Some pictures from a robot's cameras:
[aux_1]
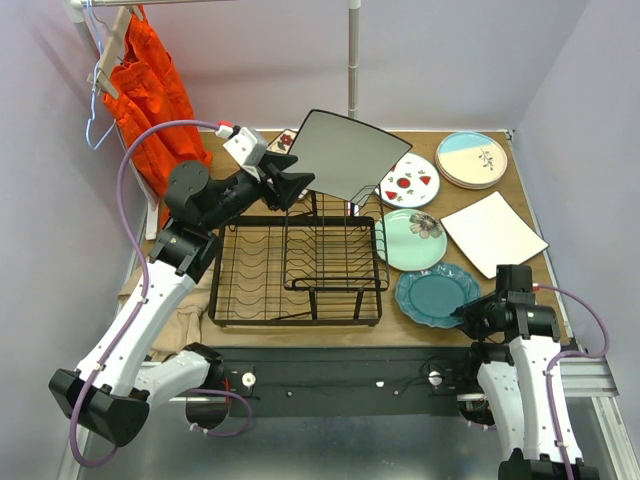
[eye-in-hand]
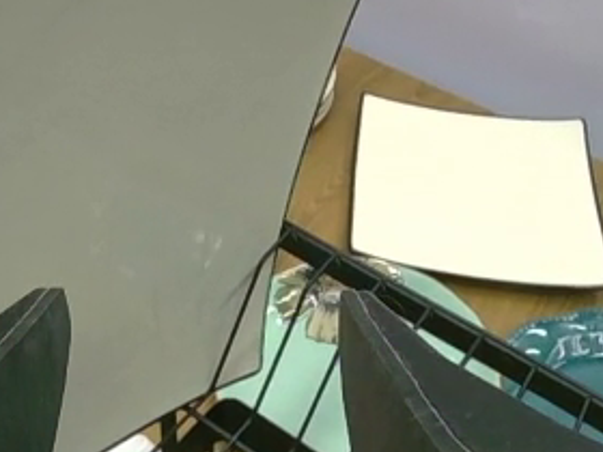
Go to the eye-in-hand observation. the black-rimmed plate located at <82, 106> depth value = 22.3 cm
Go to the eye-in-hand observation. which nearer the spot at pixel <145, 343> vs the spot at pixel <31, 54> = the spot at pixel <31, 54>
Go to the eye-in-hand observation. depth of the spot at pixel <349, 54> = 90.2 cm
